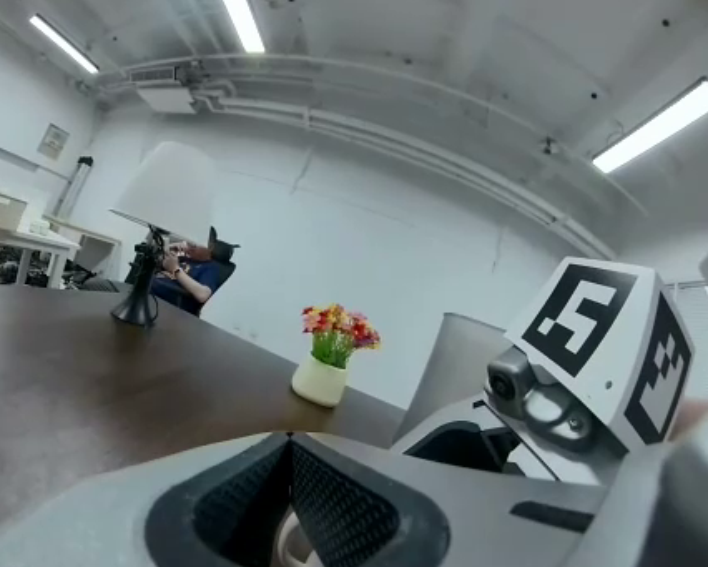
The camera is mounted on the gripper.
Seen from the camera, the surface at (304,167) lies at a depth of 2.89 m.
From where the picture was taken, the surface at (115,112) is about 2.84 m away.
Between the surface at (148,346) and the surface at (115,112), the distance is 5.73 m.
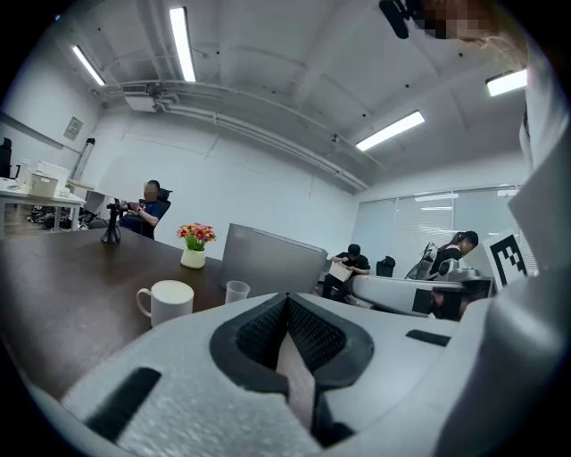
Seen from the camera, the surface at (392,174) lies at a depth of 2.48 m.
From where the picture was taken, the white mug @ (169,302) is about 0.17 m away.
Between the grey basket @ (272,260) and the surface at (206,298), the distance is 0.24 m.
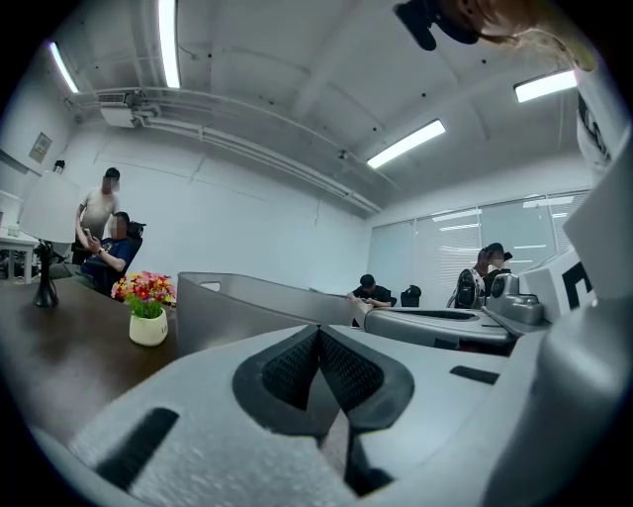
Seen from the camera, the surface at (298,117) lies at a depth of 2.20 m.
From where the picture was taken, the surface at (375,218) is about 3.40 m away.
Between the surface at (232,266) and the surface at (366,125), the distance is 3.43 m.
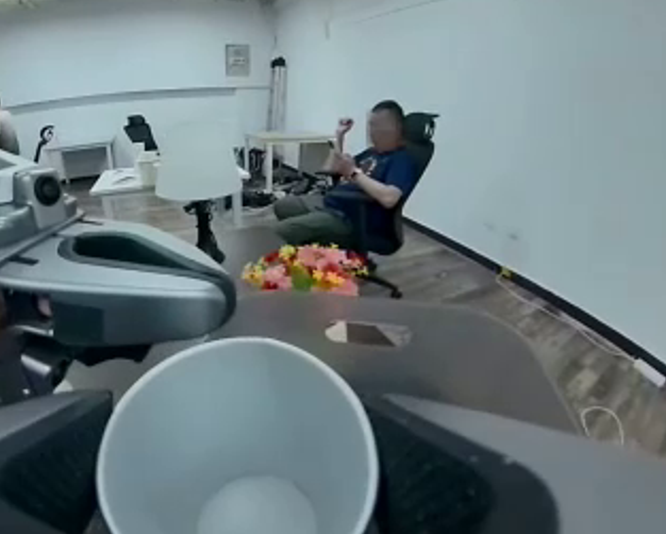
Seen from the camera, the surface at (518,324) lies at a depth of 2.05 m.
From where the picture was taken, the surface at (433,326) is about 0.30 m away.
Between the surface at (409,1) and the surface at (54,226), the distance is 3.55 m.
